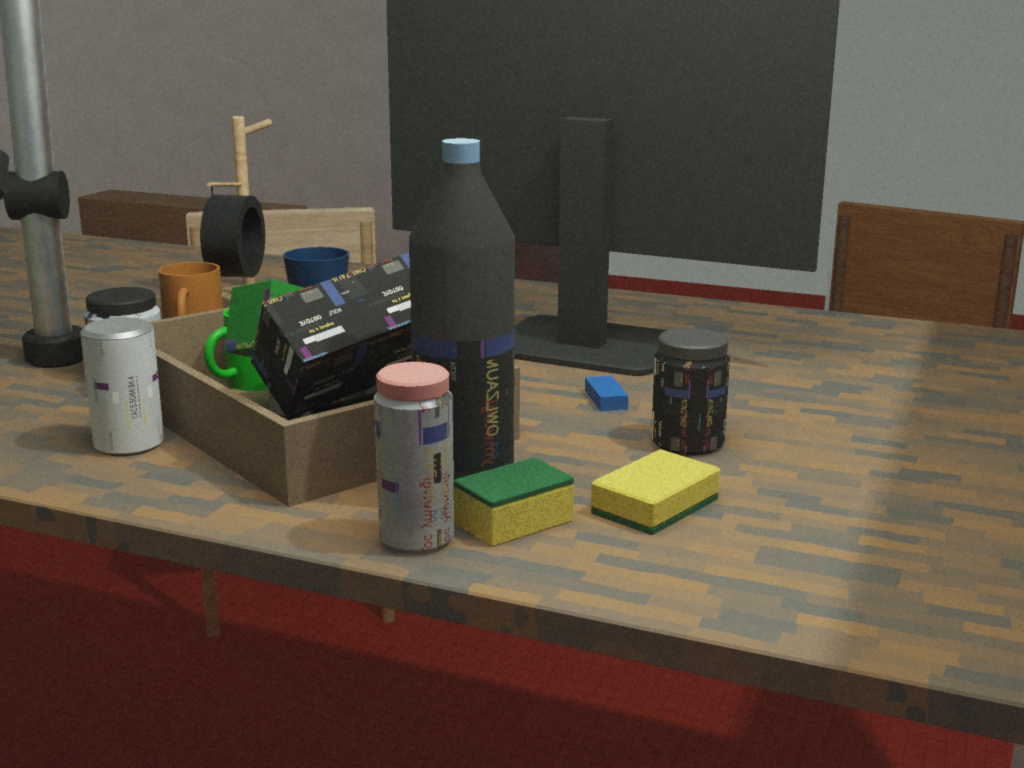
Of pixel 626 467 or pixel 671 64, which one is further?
pixel 671 64

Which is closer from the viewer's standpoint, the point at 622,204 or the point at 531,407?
the point at 531,407

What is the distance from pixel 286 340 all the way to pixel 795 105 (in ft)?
2.042

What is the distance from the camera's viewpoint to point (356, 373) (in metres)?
1.126

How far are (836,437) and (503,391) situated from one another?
0.388m

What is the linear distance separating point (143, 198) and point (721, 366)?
2.395 metres

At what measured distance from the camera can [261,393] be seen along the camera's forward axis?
133.3 cm

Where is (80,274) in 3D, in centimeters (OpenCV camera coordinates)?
(-65.9, -16.7, 186.2)

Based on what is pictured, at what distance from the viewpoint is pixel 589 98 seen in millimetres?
1413

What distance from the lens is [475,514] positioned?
39.16 inches

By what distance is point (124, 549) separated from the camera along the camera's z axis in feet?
3.408

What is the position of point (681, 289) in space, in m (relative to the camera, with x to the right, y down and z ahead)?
(0.769, -0.429, 5.532)

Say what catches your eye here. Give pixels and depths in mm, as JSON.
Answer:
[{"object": "box", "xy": [334, 336], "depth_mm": 1075}, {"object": "sponge", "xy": [513, 501], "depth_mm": 986}]

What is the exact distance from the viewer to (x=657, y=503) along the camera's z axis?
1002mm

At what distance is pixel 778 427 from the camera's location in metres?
1.248

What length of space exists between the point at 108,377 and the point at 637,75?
2.191ft

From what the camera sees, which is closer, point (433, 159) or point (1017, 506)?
point (1017, 506)

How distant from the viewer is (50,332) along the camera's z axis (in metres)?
1.423
